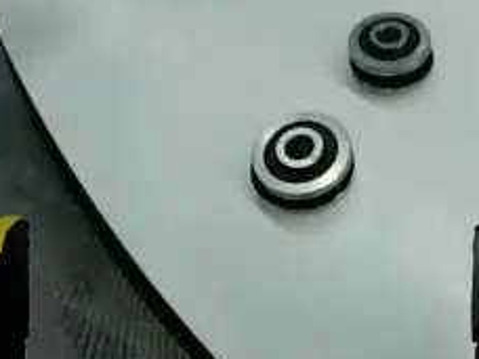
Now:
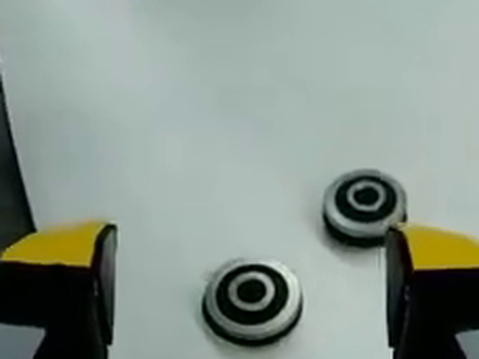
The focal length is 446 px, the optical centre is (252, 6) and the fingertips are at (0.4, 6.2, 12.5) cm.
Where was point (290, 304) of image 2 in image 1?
[342, 155]
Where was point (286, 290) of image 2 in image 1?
[335, 141]
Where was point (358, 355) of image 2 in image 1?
[418, 205]
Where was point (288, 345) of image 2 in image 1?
[346, 200]
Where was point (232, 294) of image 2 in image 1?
[280, 154]
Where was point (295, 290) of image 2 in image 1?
[343, 140]
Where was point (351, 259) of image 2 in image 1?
[385, 102]
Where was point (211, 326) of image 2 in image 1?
[262, 194]
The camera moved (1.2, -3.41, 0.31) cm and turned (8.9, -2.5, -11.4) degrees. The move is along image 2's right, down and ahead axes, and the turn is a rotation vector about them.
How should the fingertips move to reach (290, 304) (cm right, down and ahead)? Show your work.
In image 1: (342, 155)
Lens distortion: too large to triangulate
Depth ≈ 15.8 cm
Right of the camera ≈ 1.6 cm
Down from the camera ≈ 12.7 cm
From the fingertips = (right, down, depth) - fingertips = (1.6, 12.7, 15.8) - (0.4, 6.2, 12.5) = (1.2, 6.5, 3.3) cm
Between the fingers? no
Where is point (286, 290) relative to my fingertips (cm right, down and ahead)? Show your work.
In image 1: (335, 141)
Lens distortion: too large to triangulate
Depth ≈ 16.4 cm
Right of the camera ≈ 1.5 cm
Down from the camera ≈ 12.3 cm
From the fingertips = (right, down, depth) - fingertips = (1.5, 12.3, 16.4) - (0.4, 6.2, 12.5) = (1.1, 6.1, 3.9) cm
Between the fingers? no
